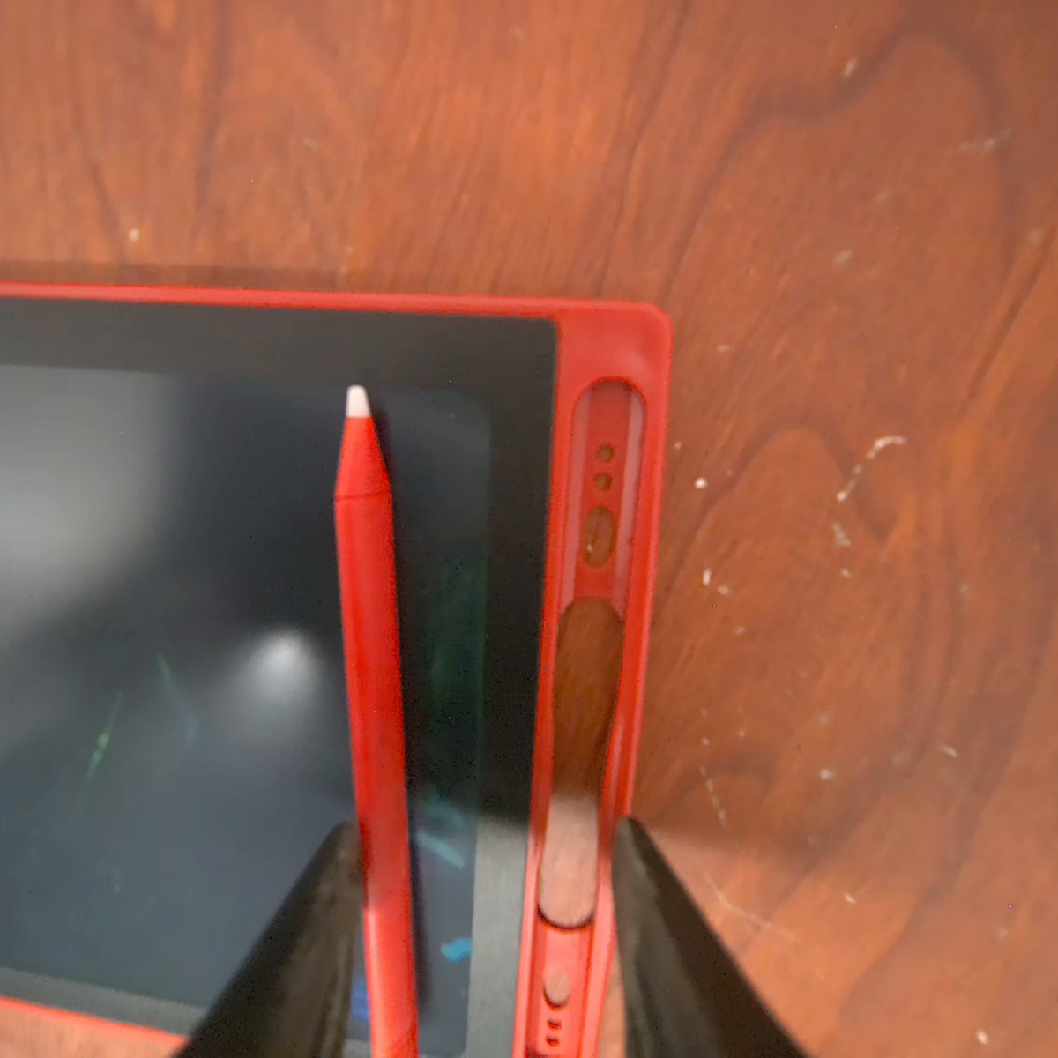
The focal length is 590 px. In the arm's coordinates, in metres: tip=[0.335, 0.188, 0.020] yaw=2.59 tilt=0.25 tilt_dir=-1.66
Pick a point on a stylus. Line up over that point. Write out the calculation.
Stylus: at (373, 661)
Going straight down, the gripper lands at: (506, 832)
Offset right in the picture ≈ -0.020 m
Offset up in the picture ≈ 0.031 m
Picture right, in the arm's axes = (cos(yaw), sin(yaw)) = (cos(2.59), sin(2.59)) = (-0.852, 0.524)
Picture up, in the arm's axes = (-sin(yaw), cos(yaw)) = (-0.524, -0.852)
Move = offset right * picture right + offset up * picture up = -0.020 * (-0.852, 0.524) + 0.031 * (-0.524, -0.852) = (0.001, -0.037) m
New position = tip + move = (0.335, 0.188) + (0.001, -0.037) = (0.336, 0.151) m
Length of the move = sqrt(0.001^2 + (-0.037)^2) = 0.037 m
Lined up before the move (within 0.02 m)? 0.037 >= 0.02, so no
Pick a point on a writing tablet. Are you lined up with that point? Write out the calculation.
Writing tablet: at (37, 550)
Going straight down, the gripper lands at: (506, 832)
Offset right in the picture ≈ -0.078 m
Offset up in the picture ≈ 0.043 m
Picture right, in the arm's axes = (cos(yaw), sin(yaw)) = (cos(2.59), sin(2.59)) = (-0.852, 0.524)
Picture up, in the arm's axes = (-sin(yaw), cos(yaw)) = (-0.524, -0.852)
Move = offset right * picture right + offset up * picture up = -0.078 * (-0.852, 0.524) + 0.043 * (-0.524, -0.852) = (0.044, -0.078) m
New position = tip + move = (0.335, 0.188) + (0.044, -0.078) = (0.379, 0.110) m
Length of the move = sqrt(0.044^2 + (-0.078)^2) = 0.090 m
Lined up (within 0.02 m)? 0.090 >= 0.02, so no
